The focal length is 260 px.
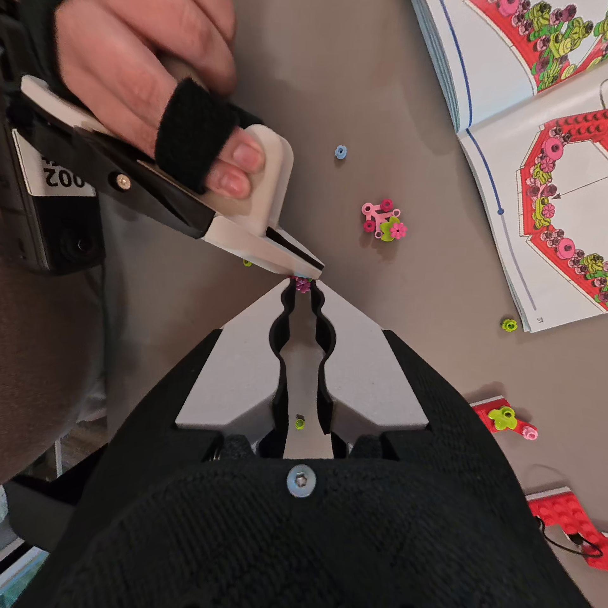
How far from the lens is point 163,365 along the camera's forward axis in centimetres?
24.1

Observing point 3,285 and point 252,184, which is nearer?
point 252,184

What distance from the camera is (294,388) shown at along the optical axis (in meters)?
0.207

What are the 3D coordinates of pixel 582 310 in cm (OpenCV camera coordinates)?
(15.6, 0.4, 14.3)

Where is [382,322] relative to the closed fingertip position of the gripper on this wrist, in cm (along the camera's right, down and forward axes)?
(5.5, 2.6, 2.6)

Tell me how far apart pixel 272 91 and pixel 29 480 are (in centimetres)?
58.8

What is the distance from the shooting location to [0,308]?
0.160 meters

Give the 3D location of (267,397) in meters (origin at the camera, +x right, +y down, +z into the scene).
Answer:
(-0.010, 0.026, 0.071)

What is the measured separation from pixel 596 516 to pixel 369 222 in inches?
9.21

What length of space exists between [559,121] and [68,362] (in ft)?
1.190

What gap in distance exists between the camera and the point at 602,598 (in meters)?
0.168

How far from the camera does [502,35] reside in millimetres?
122

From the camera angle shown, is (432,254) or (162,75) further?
(432,254)

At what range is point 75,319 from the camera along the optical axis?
211mm

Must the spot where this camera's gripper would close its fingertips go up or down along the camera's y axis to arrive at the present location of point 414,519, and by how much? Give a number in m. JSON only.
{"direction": "down", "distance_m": 0.052}

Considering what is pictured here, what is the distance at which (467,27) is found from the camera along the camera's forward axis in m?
0.124

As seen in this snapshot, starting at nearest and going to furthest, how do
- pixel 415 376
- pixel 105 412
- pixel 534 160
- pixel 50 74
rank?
pixel 415 376 < pixel 50 74 < pixel 534 160 < pixel 105 412

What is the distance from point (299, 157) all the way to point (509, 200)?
0.426ft

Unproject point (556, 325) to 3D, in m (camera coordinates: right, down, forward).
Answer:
(0.145, 0.012, 0.147)

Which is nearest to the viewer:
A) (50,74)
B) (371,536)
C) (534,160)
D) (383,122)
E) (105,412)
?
(371,536)

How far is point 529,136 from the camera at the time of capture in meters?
0.134

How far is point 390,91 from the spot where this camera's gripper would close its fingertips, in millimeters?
127

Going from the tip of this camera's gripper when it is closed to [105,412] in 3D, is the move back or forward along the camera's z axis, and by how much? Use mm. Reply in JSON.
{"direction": "forward", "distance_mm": 165}

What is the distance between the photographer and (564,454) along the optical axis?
16.0 cm

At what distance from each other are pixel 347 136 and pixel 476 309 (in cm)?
13.8

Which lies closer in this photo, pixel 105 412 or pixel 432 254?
pixel 432 254

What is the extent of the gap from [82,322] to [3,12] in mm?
188
